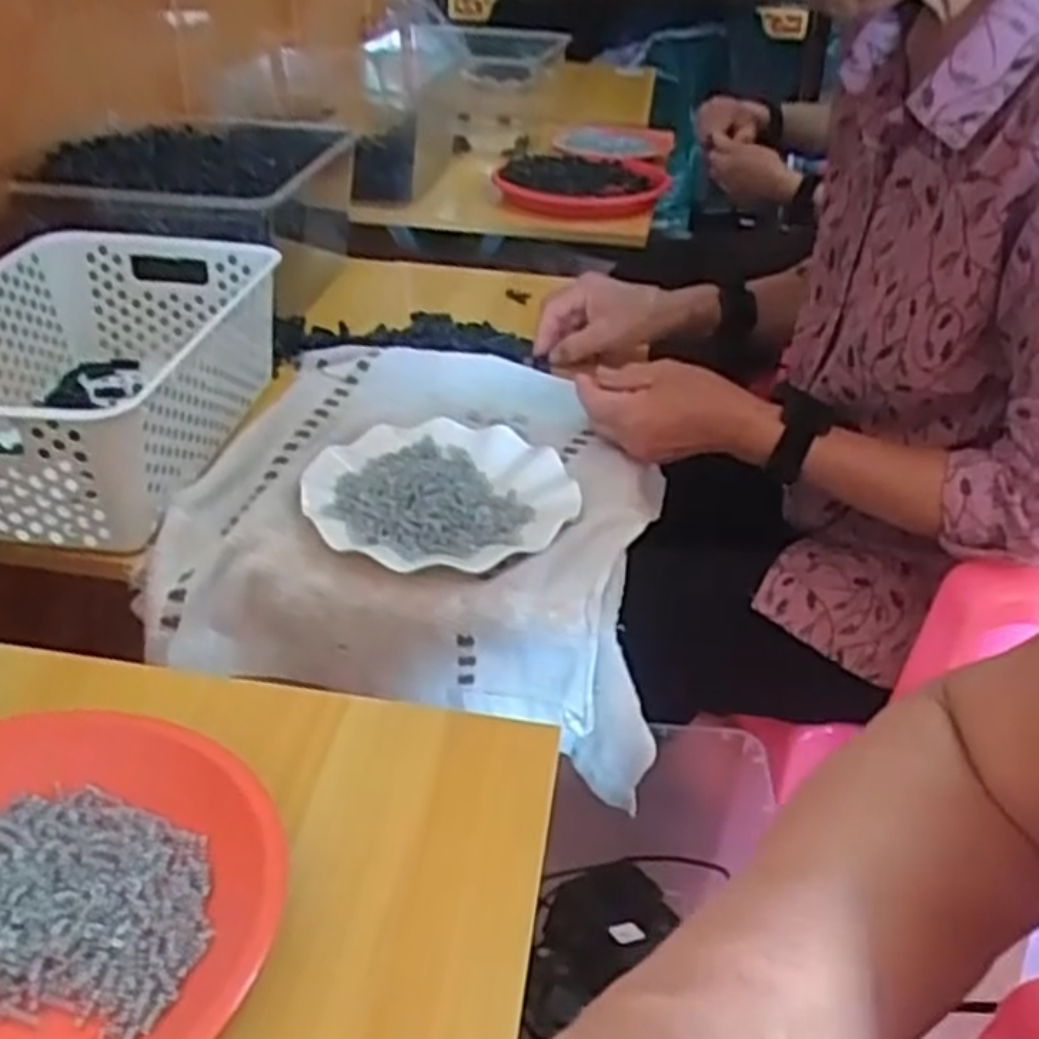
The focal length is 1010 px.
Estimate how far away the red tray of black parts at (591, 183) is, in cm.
147.2
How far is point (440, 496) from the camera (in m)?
0.695
